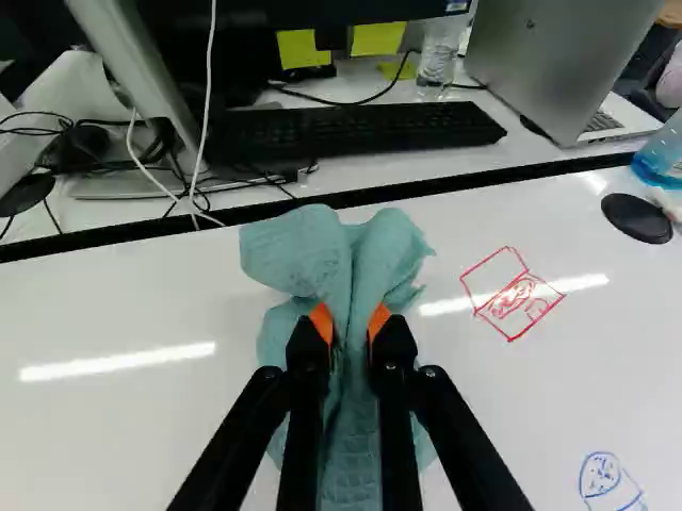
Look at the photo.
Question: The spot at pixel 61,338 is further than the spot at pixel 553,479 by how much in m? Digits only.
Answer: 0.051

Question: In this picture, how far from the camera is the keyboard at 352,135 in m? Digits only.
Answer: 0.365

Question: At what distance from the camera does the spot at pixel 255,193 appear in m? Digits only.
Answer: 0.341

